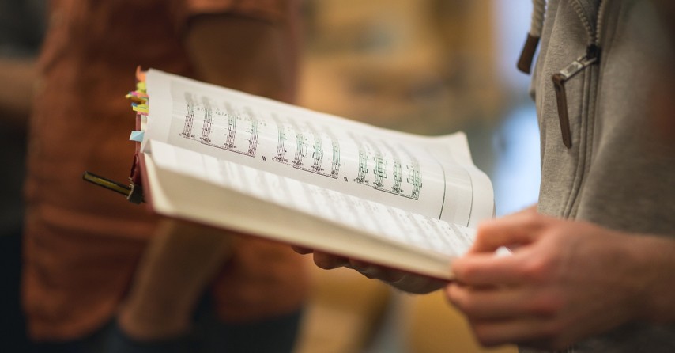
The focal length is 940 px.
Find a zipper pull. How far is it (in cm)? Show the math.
Position in the image: (561, 88)
Opposite edges: (563, 142), (589, 45)
Size in the image = sqrt((589 - 563)**2 + (142 - 45)**2) = 100 px
True size ~ 6.0 cm
Depth = focal length * true size / size in the image = 940 * 6.0 / 100 = 56.4 cm
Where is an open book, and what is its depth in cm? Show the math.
Position in the image: (307, 177)
Opposite edges: (137, 136), (491, 215)
Size in the image = sqrt((491 - 137)**2 + (215 - 136)**2) = 363 px
True size ~ 22.6 cm
Depth = focal length * true size / size in the image = 940 * 22.6 / 363 = 58.5 cm
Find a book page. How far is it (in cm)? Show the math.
Position in the image: (320, 148)
Opposite edges: (149, 103), (491, 195)
Size in the image = sqrt((491 - 149)**2 + (195 - 103)**2) = 354 px
True size ~ 23.0 cm
Depth = focal length * true size / size in the image = 940 * 23.0 / 354 = 61.1 cm
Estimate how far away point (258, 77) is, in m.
0.790
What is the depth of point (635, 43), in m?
0.528
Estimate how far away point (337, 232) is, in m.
0.505
